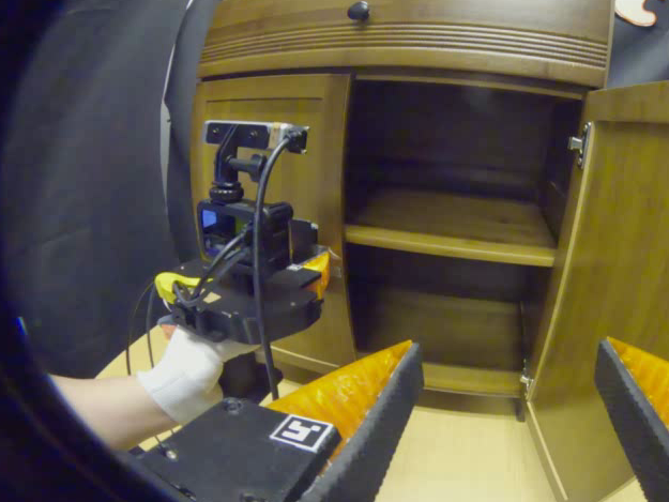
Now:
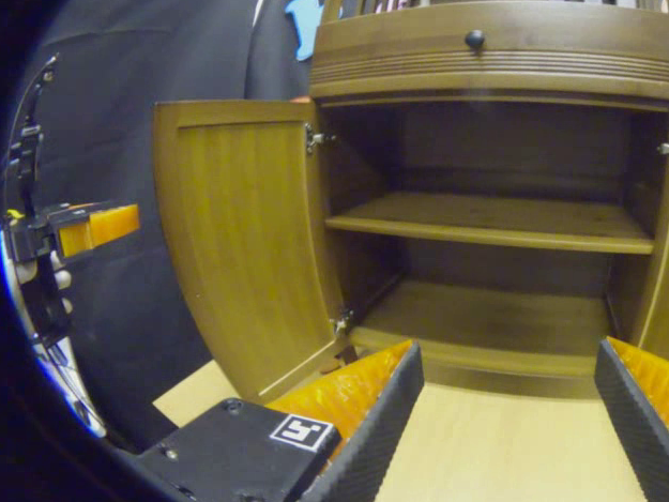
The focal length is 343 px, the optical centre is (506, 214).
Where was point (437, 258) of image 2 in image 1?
hidden
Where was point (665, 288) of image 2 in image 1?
[566, 305]
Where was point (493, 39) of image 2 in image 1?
[382, 10]
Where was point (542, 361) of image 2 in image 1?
[438, 373]
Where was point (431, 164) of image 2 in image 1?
hidden
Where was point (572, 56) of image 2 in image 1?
[469, 30]
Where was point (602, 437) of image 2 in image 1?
[505, 458]
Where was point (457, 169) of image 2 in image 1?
[362, 158]
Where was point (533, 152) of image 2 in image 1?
[444, 142]
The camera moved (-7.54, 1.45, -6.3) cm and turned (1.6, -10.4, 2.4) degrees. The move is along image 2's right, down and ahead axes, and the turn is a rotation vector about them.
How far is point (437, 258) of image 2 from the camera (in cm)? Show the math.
Match in image 1: hidden, so can't triangulate
Depth ≈ 89.0 cm
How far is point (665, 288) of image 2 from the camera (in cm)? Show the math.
Match in image 1: (566, 305)
Lens distortion: too large to triangulate
Depth ≈ 44.2 cm
